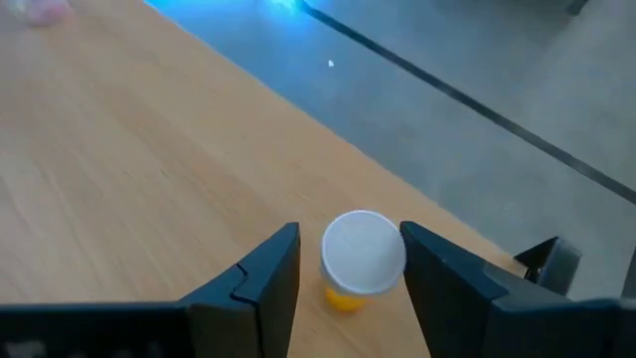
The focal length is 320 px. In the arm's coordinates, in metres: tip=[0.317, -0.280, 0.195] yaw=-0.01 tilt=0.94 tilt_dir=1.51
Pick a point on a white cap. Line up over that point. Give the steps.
White cap: pixel (363, 263)
Where the gripper would land: (356, 234)
Offset right in the image ≈ -0.001 m
Offset up in the image ≈ -0.014 m
Image right, in the arm's axes = (cos(yaw), sin(yaw)) = (cos(-0.01), sin(-0.01)) = (1.000, -0.010)
Image up, in the arm's axes = (-sin(yaw), cos(yaw)) = (0.010, 1.000)
Move = offset right × image right + offset up × image up = -0.001 × (1.000, -0.010) + (-0.014) × (0.010, 1.000) = (-0.001, -0.014) m
Goal = tip + move = (0.317, -0.280) + (-0.001, -0.014) = (0.316, -0.294) m
Length of the move = √((-0.001)² + (-0.014)²) = 0.014 m
Lined up before the move (within 0.02 m)? 0.014 < 0.02, so yes
